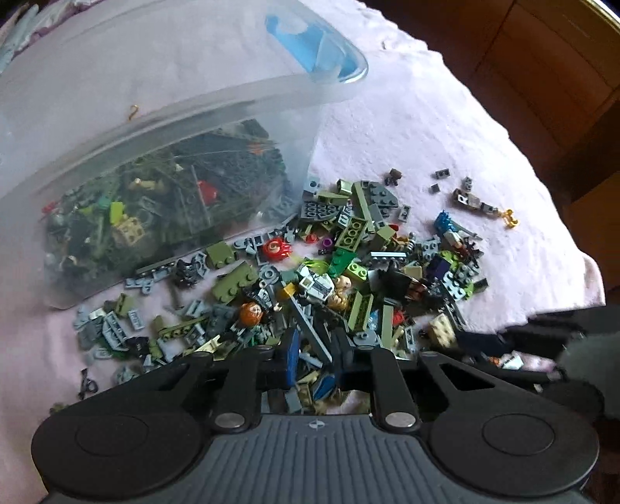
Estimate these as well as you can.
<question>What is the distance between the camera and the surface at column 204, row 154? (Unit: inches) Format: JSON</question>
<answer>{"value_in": 4.8}</answer>
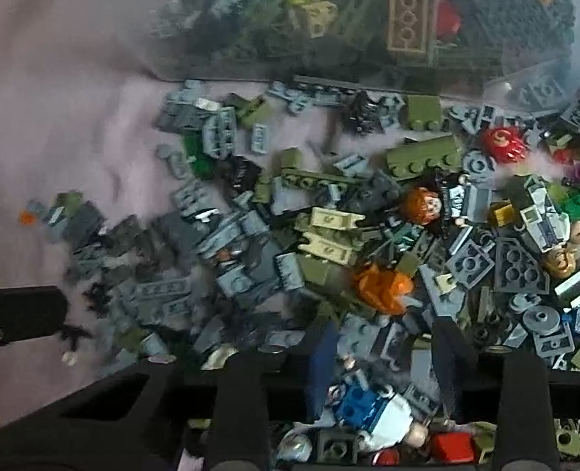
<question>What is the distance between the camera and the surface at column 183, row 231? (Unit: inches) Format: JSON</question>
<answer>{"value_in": 9.6}</answer>
